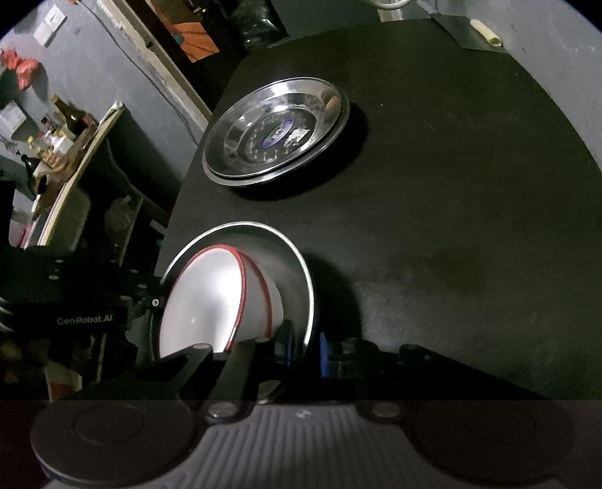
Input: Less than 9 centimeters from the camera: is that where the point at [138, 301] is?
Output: no
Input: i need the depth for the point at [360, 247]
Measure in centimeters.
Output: 21 centimeters
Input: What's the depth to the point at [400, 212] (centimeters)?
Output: 21 centimeters
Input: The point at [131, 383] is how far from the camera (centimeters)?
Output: 6 centimeters
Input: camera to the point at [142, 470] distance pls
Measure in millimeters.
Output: 31 millimeters
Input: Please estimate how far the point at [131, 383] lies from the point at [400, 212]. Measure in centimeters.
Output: 20 centimeters
